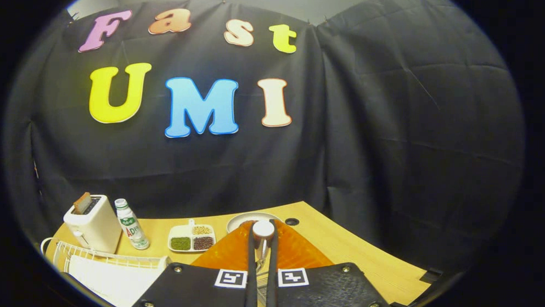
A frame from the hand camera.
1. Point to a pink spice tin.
Can't see any pink spice tin.
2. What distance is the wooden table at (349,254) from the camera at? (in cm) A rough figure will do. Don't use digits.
Thirty-seven centimetres.
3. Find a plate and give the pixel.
(246,218)
